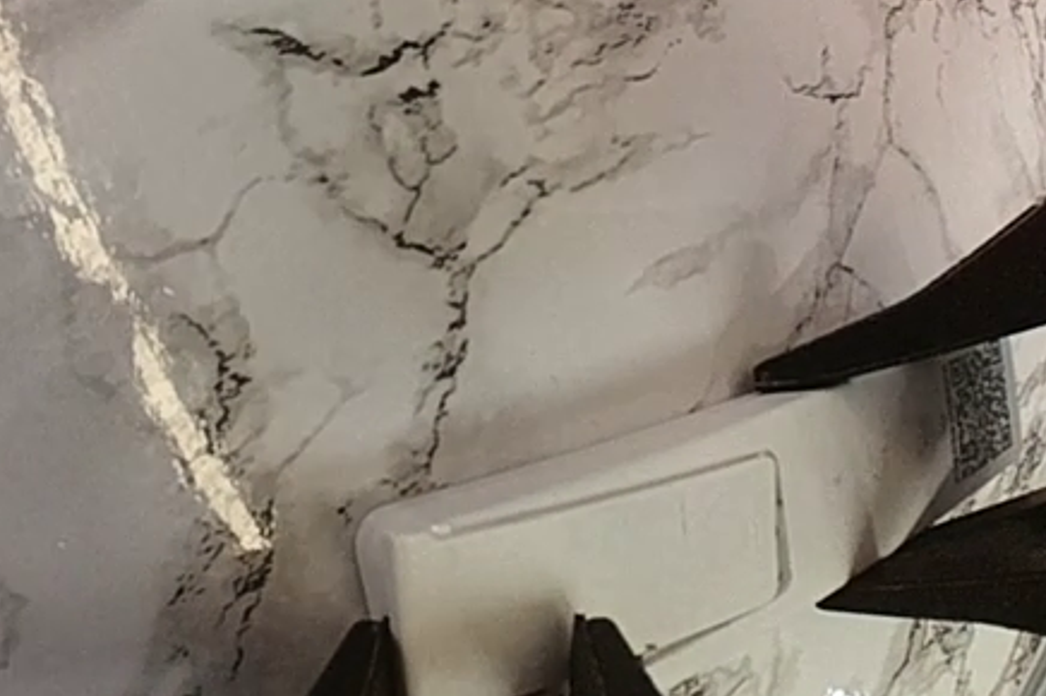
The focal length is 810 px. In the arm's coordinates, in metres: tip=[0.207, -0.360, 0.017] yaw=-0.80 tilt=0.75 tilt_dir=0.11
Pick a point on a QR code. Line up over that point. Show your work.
QR code: pixel (980, 399)
Spot straight below the gripper: (484, 656)
Error right in the picture ~ 0.116 m
Error up in the picture ~ 0.024 m
Picture right, in the arm's axes = (cos(yaw), sin(yaw)) = (cos(-0.80), sin(-0.80)) = (0.697, -0.717)
Picture up, in the arm's axes = (-sin(yaw), cos(yaw)) = (0.717, 0.697)
Move = error right * picture right + error up * picture up = 0.116 * (0.697, -0.717) + 0.024 * (0.717, 0.697) = (0.098, -0.066) m
Goal = tip + move = (0.207, -0.360) + (0.098, -0.066) = (0.305, -0.426) m
Length of the move = sqrt(0.098**2 + (-0.066)**2) = 0.118 m
Lined up before moving (within 0.02 m)? 0.118 >= 0.02, so no
